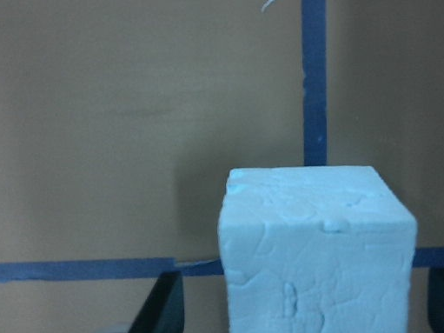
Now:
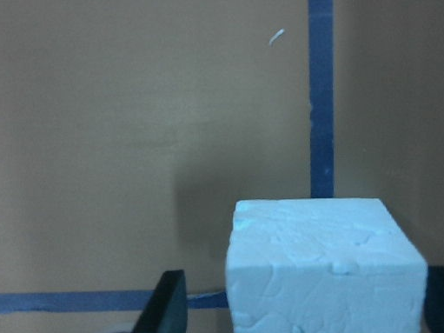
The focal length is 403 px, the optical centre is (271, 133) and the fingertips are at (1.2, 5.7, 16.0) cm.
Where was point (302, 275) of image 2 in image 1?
[294, 233]
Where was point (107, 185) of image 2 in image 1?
[101, 155]
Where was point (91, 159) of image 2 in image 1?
[85, 128]
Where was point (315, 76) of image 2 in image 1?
[308, 43]
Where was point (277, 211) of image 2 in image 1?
[270, 178]
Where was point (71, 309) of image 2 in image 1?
[68, 277]
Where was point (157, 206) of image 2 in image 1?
[152, 177]
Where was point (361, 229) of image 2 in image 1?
[353, 193]
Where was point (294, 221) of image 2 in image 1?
[287, 186]
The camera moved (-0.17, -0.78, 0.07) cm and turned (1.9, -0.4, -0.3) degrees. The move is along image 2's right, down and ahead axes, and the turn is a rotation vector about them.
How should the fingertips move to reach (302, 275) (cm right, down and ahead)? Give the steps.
In image 1: (294, 233)
Lens distortion: small
With the camera's turn undone = (294, 233) rotated by (-1.9, 0.4, 0.3) degrees = (296, 247)
Shift in y = 247 − 275 = -28 px
Pixels from centre = 247 − 133 = 114 px
Depth = (focal length × move down − pixels from centre × move ahead) ÷ shift = (403 × (-0.78) − 114 × 0.07) ÷ (-28) = (-314.34 − 7.98) ÷ (-28) = -322.32 ÷ (-28) = 11.5 cm
Right of the camera = (x − centre x) × depth ÷ focal length = (302 − 271) × 11.5 ÷ 403 = 0.9 cm
Down from the camera = (y − centre y) × depth ÷ focal length = (275 − 133) × 11.5 ÷ 403 = 4.1 cm
From the fingertips = (right, down, depth) − fingertips = (0.9, 4.1, 11.5) − (1.2, 5.7, 16.0) = (-0.3, -1.6, -4.5) cm
Between the fingers? no
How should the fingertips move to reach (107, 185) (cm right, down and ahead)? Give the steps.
In image 1: (101, 155)
Lens distortion: small
With the camera's turn undone = (101, 155) rotated by (-1.9, 0.4, 0.3) degrees = (104, 167)
Shift in y = 167 − 185 = -18 px
Pixels from centre = 167 − 133 = 34 px
Depth = (focal length × move down − pixels from centre × move ahead) ÷ shift = (403 × (-0.78) − 34 × 0.07) ÷ (-18) = (-314.34 − 2.38) ÷ (-18) = -316.72 ÷ (-18) = 17.6 cm
Right of the camera = (x − centre x) × depth ÷ focal length = (107 − 271) × 17.6 ÷ 403 = -7.2 cm
Down from the camera = (y − centre y) × depth ÷ focal length = (185 − 133) × 17.6 ÷ 403 = 2.3 cm
From the fingertips = (right, down, depth) − fingertips = (-7.2, 2.3, 17.6) − (1.2, 5.7, 16.0) = (-8.4, -3.4, 1.6) cm
Between the fingers? no
